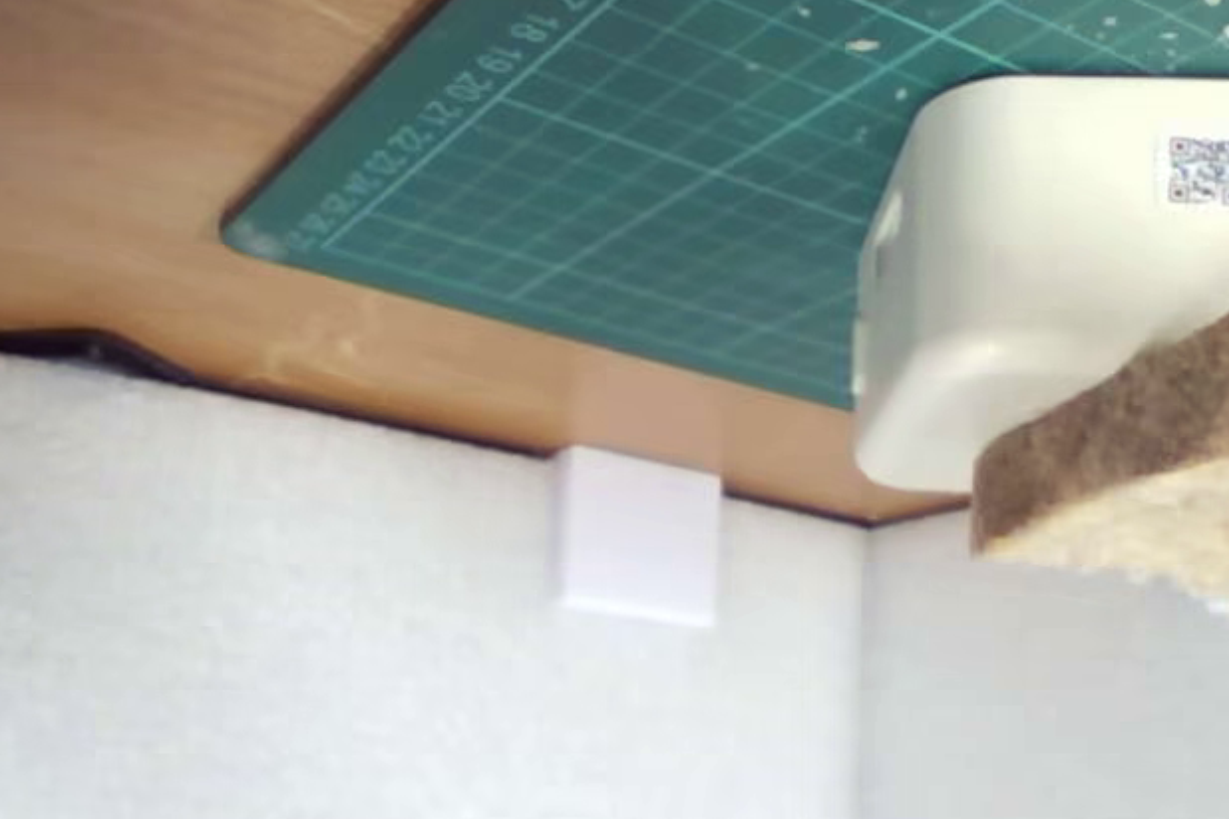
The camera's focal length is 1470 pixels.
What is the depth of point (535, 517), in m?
0.63
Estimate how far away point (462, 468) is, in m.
0.62
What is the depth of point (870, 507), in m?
0.70
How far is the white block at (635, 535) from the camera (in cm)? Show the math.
Real span ≈ 6.9 cm
Opposite edges: (632, 617), (639, 461)
Span in pixels = √((639 − 632)² + (617 − 461)²) = 156 px
Distance from the camera = focal length × real span ÷ span in pixels = 1470 × 6.9 ÷ 156 = 65.0 cm
